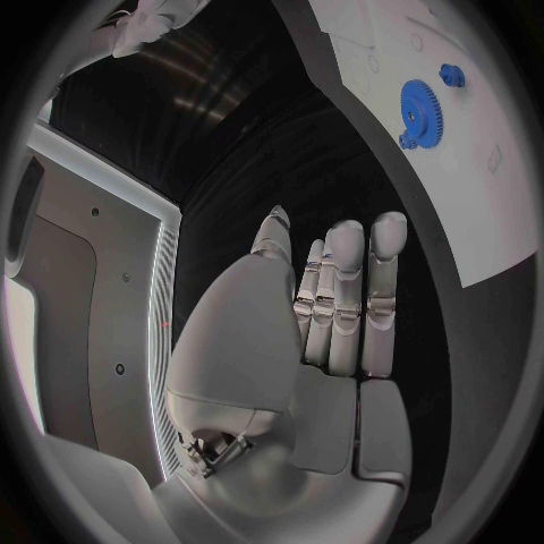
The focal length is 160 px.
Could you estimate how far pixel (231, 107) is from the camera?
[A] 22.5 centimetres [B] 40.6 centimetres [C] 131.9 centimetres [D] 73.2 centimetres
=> [D]
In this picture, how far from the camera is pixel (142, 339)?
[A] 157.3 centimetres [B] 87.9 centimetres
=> [B]
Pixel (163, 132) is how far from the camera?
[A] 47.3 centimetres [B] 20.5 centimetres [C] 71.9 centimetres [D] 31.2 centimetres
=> [C]
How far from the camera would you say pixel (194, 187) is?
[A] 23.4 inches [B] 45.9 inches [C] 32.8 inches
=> [B]
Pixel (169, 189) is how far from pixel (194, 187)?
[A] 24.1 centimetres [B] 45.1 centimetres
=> [A]
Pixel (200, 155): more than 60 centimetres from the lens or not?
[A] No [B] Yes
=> [B]
